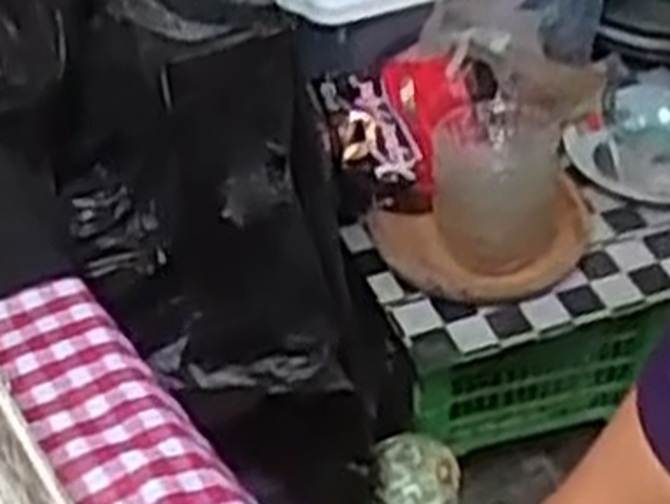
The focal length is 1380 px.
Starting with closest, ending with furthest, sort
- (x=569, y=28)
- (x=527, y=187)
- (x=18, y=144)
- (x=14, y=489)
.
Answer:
(x=14, y=489) < (x=18, y=144) < (x=527, y=187) < (x=569, y=28)

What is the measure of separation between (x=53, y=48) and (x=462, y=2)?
0.540 metres

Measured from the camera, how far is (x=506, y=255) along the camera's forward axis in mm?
1282

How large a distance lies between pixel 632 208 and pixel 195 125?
0.528 metres

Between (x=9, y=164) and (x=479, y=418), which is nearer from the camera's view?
(x=9, y=164)

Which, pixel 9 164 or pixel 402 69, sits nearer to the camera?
pixel 9 164

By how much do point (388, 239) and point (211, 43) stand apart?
0.431 meters

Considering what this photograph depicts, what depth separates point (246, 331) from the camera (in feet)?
3.766

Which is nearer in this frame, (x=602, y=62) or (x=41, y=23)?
(x=41, y=23)

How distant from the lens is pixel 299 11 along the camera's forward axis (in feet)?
4.403

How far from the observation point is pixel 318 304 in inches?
46.23

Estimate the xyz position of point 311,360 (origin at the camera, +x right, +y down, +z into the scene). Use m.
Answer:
(-0.020, 0.093, 1.183)

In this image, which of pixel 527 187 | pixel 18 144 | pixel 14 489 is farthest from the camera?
pixel 527 187

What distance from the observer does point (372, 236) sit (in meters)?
1.384

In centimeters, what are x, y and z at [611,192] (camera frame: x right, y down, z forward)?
(27.1, -5.9, 140.2)

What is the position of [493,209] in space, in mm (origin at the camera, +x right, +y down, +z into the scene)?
(141, -38, 1258)

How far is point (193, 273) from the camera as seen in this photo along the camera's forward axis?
3.616 feet

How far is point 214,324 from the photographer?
113.3cm

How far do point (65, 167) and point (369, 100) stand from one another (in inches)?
16.26

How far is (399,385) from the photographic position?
1.412 metres

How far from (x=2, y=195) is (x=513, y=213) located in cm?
48.9

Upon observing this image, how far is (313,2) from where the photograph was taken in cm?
134.8

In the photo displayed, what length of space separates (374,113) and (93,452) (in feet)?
2.182
